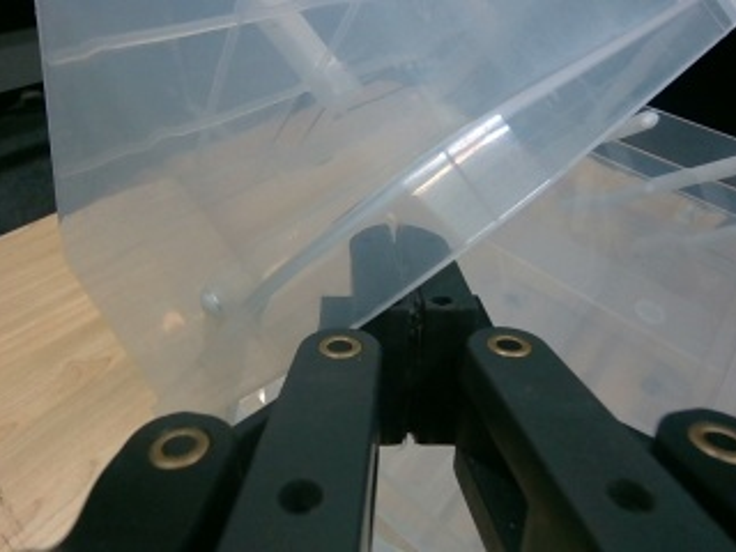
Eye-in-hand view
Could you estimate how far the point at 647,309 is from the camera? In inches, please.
15.9 in
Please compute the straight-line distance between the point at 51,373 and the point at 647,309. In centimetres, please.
44.8 cm
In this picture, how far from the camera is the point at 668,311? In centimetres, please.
40.3 cm
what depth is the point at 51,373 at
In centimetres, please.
33.5 cm
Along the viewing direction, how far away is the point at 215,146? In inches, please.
5.9 in
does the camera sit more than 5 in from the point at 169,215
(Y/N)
Y
